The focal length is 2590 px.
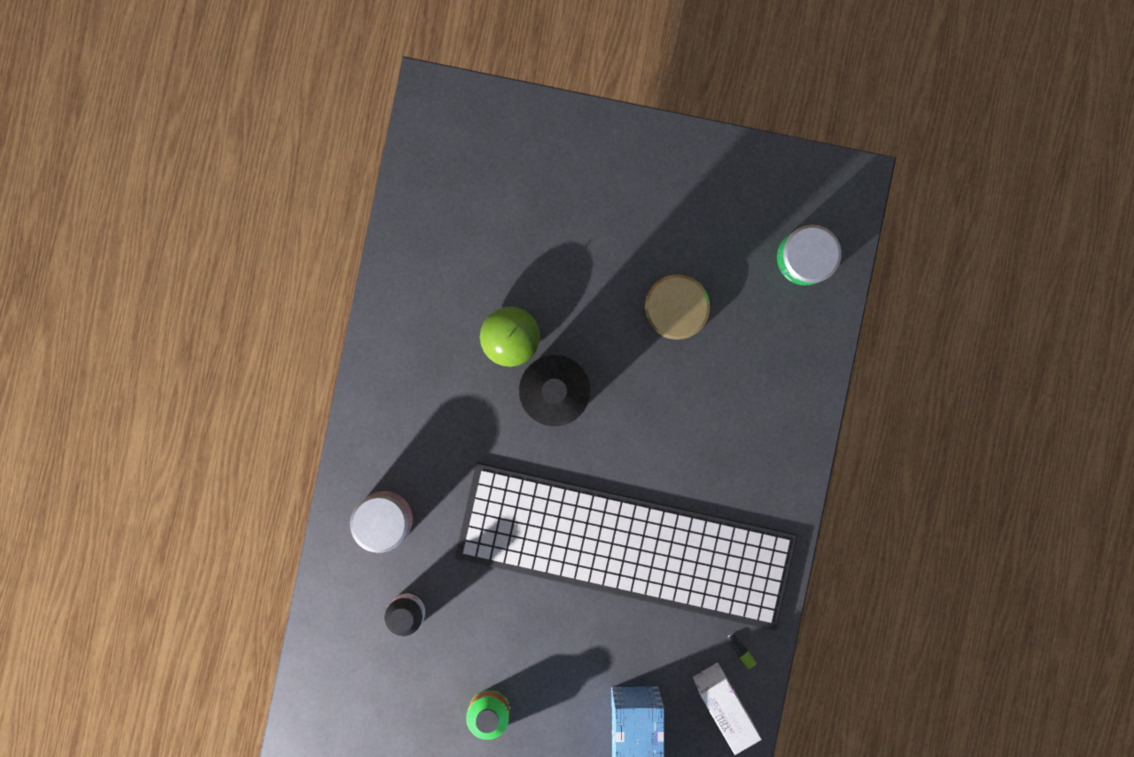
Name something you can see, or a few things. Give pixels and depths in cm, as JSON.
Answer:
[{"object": "can", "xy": [381, 521], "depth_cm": 330.2}]

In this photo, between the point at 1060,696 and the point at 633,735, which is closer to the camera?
the point at 633,735

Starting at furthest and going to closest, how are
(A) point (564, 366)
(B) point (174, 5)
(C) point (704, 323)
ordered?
1. (B) point (174, 5)
2. (C) point (704, 323)
3. (A) point (564, 366)

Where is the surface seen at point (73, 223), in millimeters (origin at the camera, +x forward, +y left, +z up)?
(4260, 813, 255)

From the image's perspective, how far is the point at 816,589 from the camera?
4263mm

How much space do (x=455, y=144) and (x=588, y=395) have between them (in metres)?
0.440

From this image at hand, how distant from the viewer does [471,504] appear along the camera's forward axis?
3398 mm

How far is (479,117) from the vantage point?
11.189 ft

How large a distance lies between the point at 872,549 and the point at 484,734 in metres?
1.133

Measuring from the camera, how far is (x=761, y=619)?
339.6 centimetres

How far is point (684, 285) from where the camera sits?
3.376 meters

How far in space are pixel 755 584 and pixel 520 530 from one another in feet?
1.038

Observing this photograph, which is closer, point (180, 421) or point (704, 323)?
point (704, 323)

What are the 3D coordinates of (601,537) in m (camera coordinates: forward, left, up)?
(3.396, -0.045, -0.209)

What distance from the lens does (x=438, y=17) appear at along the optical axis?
4259mm

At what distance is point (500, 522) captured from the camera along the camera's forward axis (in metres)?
3.396

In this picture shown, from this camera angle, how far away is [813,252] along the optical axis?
3301 millimetres

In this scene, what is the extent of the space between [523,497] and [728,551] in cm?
27.9
